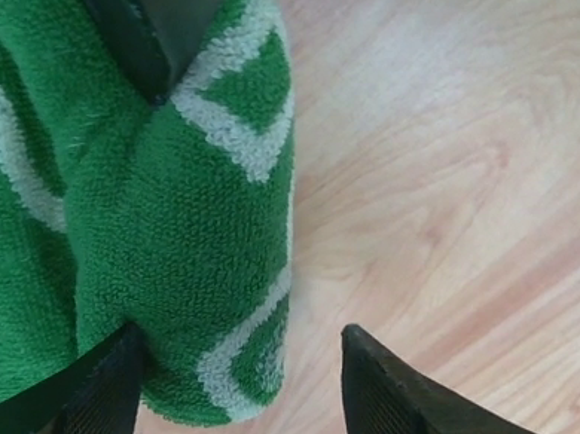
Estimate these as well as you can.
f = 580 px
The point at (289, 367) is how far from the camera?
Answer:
Maybe 0.180 m.
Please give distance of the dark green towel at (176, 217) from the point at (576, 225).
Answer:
0.120 m or so.
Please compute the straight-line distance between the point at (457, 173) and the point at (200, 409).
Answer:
Approximately 0.095 m.
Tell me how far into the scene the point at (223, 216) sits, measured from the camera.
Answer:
I'd estimate 0.121 m.
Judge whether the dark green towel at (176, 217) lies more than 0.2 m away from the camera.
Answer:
No.
